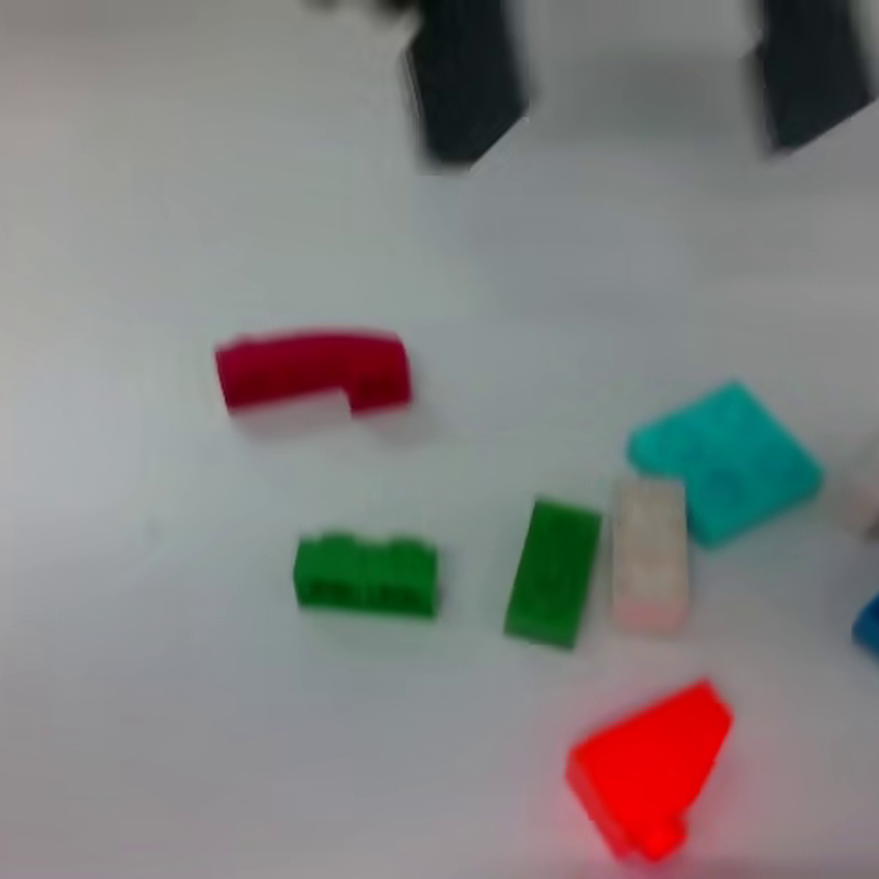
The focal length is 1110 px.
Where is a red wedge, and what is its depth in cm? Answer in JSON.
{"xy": [651, 771], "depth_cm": 21.3}
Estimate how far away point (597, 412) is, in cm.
27.8
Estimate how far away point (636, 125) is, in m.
0.34
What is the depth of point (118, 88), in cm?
36.2
